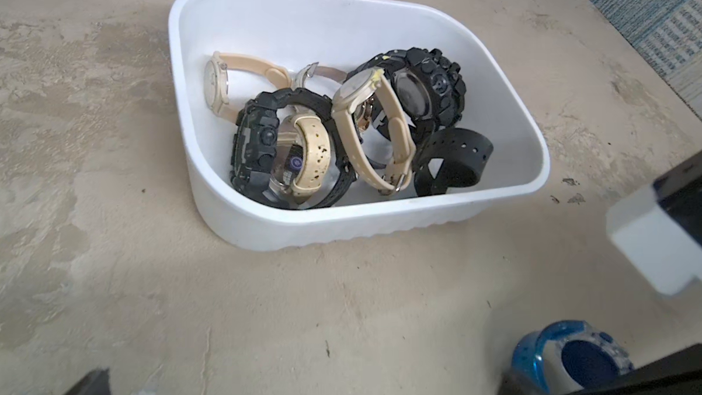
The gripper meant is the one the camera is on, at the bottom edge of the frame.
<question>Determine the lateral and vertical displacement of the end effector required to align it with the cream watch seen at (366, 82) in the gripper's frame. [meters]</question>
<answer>Right: 0.035 meters and up: 0.023 meters</answer>
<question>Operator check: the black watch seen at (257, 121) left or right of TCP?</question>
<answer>Left</answer>
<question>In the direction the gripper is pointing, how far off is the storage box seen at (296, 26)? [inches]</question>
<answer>9.1 inches</answer>
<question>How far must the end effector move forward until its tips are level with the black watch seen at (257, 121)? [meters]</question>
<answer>0.138 meters</answer>
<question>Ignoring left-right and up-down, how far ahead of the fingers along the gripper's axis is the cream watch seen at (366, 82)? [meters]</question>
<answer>0.167 meters</answer>
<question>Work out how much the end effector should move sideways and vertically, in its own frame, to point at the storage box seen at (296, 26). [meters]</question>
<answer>Left: 0.007 meters and up: 0.043 meters</answer>
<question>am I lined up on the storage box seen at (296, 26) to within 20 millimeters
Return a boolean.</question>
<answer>False</answer>
